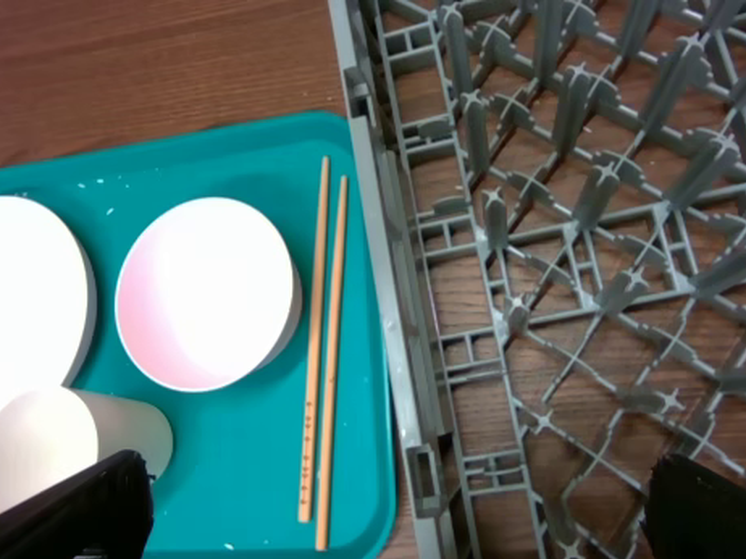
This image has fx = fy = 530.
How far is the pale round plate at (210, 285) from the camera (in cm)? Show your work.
Physical span ≈ 11.9 cm
Edges: (119, 337), (288, 252)
Apparent span = sqrt((288 - 119)^2 + (337 - 252)^2) = 189 px
Depth = focal length * physical span / apparent span = 530 * 11.9 / 189 = 33.4 cm
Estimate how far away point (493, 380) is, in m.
0.32
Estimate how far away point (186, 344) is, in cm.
34.7
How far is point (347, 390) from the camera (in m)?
0.34
